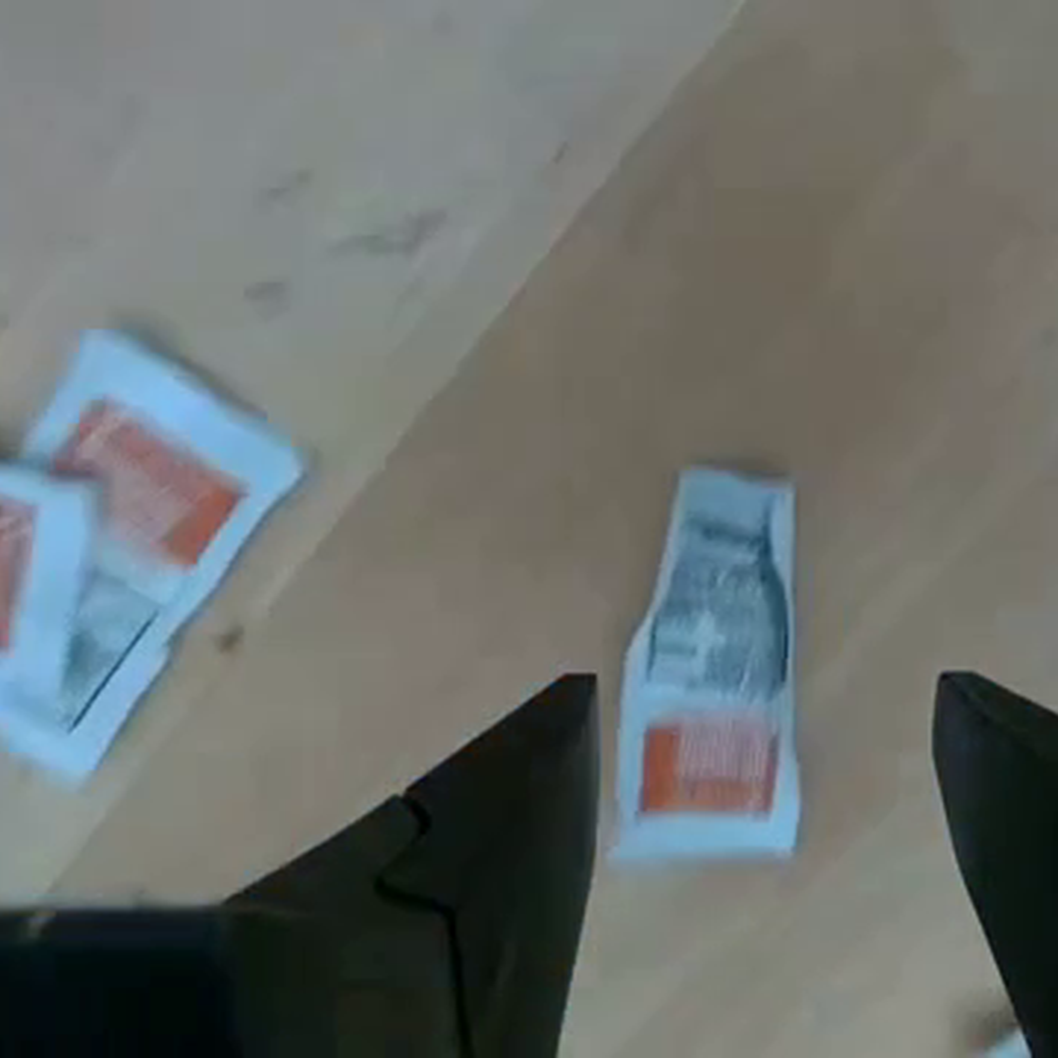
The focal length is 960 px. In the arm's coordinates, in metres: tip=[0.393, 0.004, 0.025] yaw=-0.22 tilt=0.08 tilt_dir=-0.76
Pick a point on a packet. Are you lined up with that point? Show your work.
Packet: at (709, 718)
Going straight down, the gripper lands at: (736, 609)
Offset right in the image ≈ -0.003 m
Offset up in the image ≈ -0.017 m
Image right, in the arm's axes = (cos(yaw), sin(yaw)) = (cos(-0.22), sin(-0.22)) = (0.976, -0.218)
Image up, in the arm's axes = (-sin(yaw), cos(yaw)) = (0.218, 0.976)
Move = offset right × image right + offset up × image up = -0.003 × (0.976, -0.218) + (-0.017) × (0.218, 0.976) = (-0.007, -0.016) m
New position = tip + move = (0.393, 0.004) + (-0.007, -0.016) = (0.386, -0.012) m
Distance to move = √((-0.007)² + (-0.016)²) = 0.017 m
Lined up (within 0.02 m)? 0.017 < 0.02, so yes
